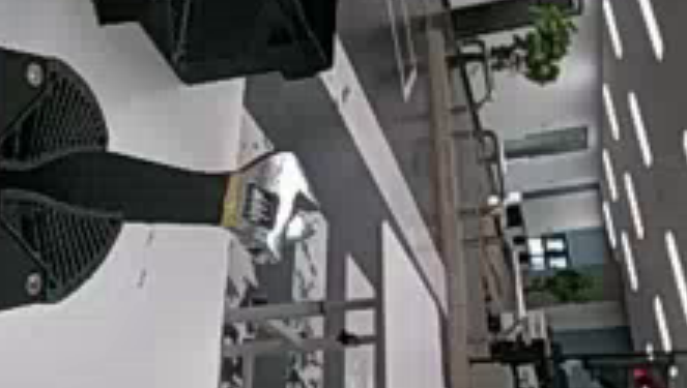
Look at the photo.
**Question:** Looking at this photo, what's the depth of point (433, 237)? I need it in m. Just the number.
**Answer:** 7.31

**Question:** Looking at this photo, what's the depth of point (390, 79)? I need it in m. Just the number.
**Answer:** 5.94

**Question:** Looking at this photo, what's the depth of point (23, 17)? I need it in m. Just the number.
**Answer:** 0.45

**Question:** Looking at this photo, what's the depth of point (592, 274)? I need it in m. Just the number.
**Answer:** 13.16

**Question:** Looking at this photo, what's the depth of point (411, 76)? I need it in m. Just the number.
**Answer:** 7.12

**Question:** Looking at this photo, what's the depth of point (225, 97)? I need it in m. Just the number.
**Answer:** 0.73

